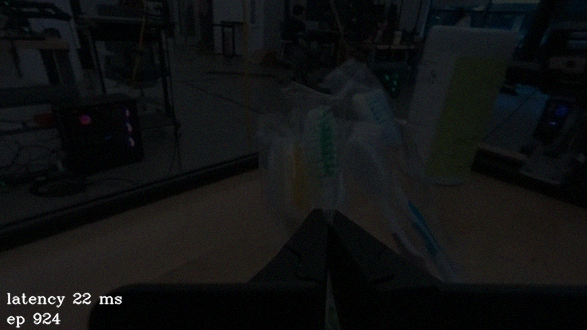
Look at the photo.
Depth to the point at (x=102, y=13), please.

2.26m

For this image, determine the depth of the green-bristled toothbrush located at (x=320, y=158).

0.12m

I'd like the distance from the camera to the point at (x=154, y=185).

0.35m

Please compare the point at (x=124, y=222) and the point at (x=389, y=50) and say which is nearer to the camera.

the point at (x=124, y=222)

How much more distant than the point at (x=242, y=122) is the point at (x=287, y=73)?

2.07m

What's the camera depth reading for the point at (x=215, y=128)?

3.06m

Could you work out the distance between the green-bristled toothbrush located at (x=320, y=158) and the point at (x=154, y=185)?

0.29m

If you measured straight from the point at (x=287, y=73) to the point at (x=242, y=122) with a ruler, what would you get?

2.43m

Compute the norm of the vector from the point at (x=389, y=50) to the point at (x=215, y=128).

3.14m

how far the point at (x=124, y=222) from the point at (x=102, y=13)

2.66m

